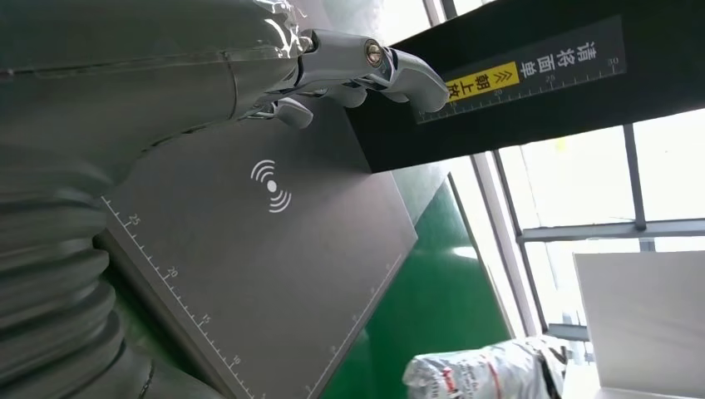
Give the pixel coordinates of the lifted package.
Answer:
[482, 379]

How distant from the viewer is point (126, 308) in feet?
0.874
